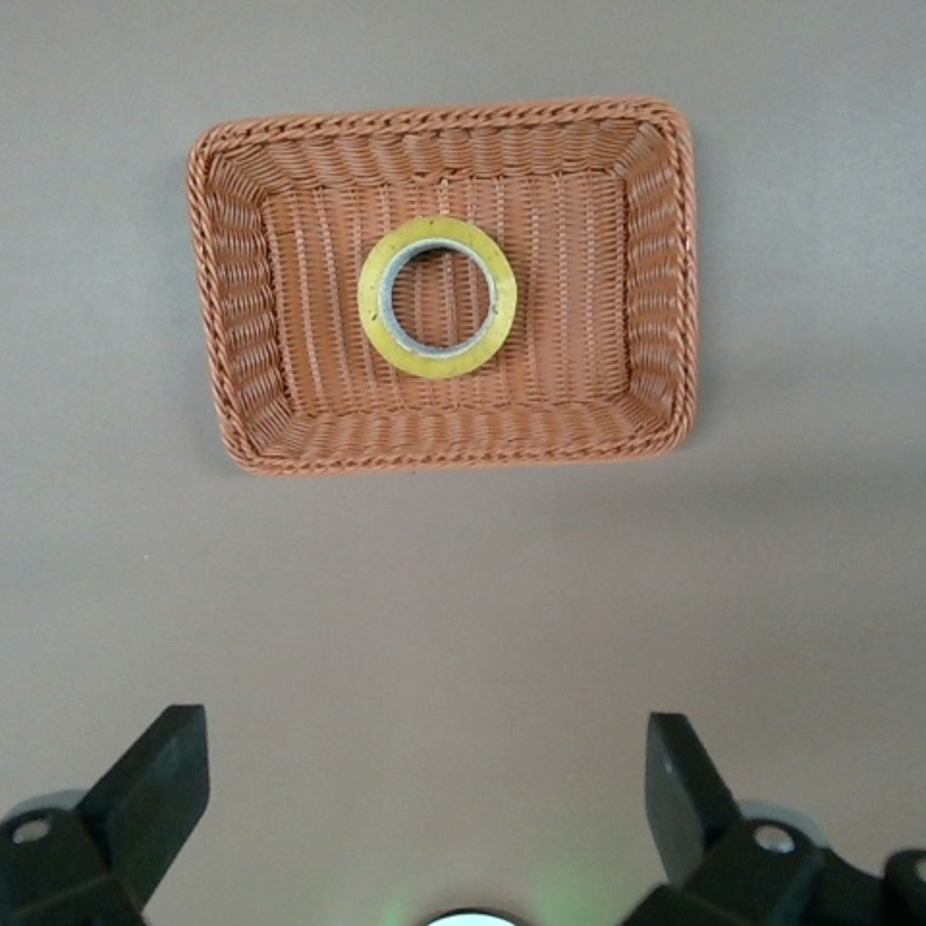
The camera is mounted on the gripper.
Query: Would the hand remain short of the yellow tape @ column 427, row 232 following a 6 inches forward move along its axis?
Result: yes
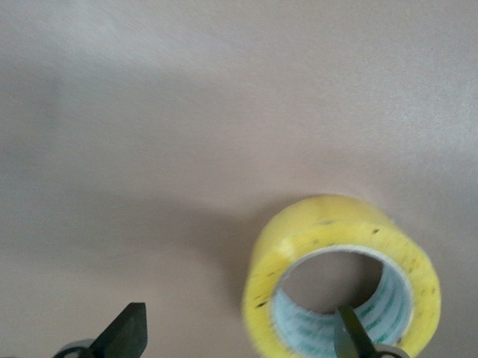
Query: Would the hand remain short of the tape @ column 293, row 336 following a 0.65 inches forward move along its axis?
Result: yes
